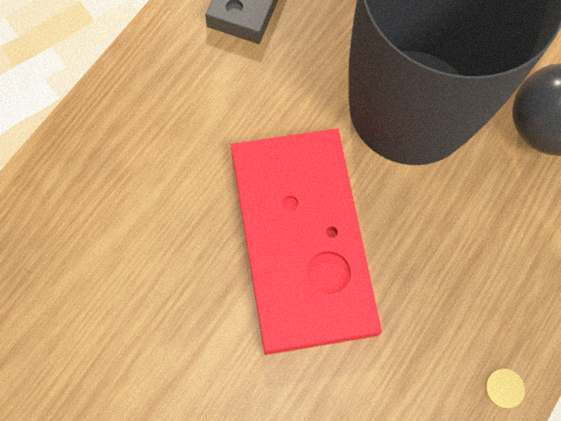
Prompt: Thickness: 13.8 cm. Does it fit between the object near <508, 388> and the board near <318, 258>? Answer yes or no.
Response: no

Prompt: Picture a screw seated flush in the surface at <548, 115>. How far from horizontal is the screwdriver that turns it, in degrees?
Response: around 41 deg

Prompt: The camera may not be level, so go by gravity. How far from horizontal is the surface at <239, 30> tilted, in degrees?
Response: around 89 deg

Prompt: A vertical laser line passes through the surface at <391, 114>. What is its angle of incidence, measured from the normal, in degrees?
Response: around 86 deg

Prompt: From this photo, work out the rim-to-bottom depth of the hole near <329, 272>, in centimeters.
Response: around 0.5 cm

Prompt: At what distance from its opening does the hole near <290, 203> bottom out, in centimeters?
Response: around 0.4 cm

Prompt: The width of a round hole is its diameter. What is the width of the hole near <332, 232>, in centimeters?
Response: around 0.7 cm

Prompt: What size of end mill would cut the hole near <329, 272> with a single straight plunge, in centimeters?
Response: around 2.6 cm

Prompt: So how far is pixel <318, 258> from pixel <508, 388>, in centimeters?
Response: around 13.3 cm

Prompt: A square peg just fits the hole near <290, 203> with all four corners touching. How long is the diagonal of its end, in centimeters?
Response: around 1.0 cm

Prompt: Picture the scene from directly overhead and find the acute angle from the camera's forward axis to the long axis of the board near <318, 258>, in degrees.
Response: around 14 deg

